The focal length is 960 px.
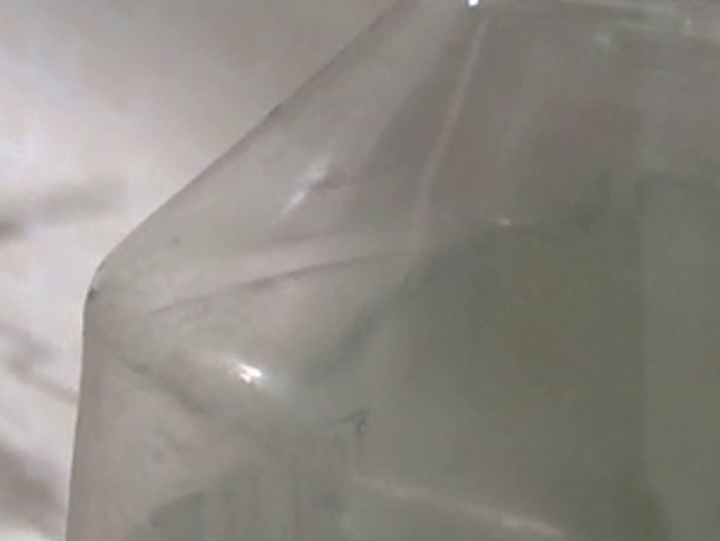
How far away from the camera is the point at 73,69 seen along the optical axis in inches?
15.76

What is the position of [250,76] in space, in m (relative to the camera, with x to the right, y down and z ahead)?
(-0.042, -0.075, 0.375)

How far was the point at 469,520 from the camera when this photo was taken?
6.2 centimetres

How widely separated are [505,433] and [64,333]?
1.616 ft

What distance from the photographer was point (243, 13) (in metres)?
0.36

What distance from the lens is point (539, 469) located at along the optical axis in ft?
0.21

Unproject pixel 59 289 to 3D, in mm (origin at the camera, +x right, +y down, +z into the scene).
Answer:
(-153, 10, 502)

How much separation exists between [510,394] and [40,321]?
1.620 feet

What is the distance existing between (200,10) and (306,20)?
42 millimetres

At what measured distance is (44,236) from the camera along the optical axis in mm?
477

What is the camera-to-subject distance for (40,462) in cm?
63.2

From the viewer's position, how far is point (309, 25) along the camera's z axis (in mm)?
351

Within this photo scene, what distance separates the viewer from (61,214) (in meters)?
0.46

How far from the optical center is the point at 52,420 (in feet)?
1.95

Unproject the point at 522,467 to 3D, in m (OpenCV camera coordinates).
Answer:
(0.011, 0.013, 0.064)
